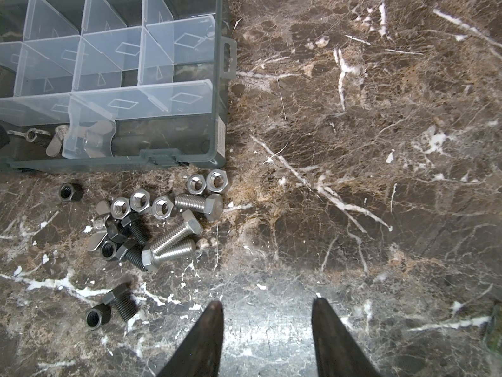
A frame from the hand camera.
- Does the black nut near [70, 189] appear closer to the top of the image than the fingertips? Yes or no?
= yes
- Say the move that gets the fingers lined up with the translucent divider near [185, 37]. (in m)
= left by 0.086, up by 0.120
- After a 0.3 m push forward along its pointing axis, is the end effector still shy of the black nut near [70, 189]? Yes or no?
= no
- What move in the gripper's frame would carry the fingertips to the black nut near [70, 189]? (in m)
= left by 0.240, down by 0.031, forward by 0.175
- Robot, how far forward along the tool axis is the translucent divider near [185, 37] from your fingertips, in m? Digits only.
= 0.212
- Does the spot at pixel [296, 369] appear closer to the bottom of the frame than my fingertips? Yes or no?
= yes
